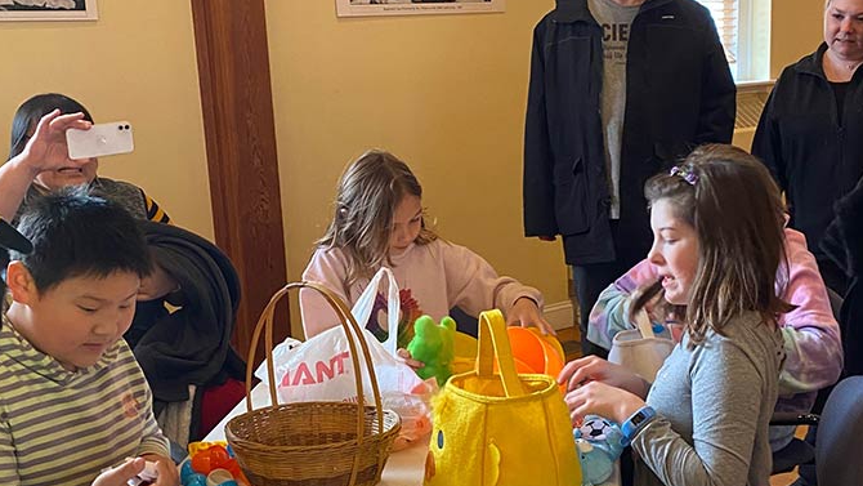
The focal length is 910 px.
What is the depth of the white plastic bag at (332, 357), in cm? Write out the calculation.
Opposite edges: (397, 285), (398, 447)
True span ≈ 26.5 cm
Span in pixels = √((398 − 397)² + (447 − 285)²) = 162 px
Distance from the camera = focal length × true span / span in pixels = 910 × 26.5 / 162 = 148.9 cm
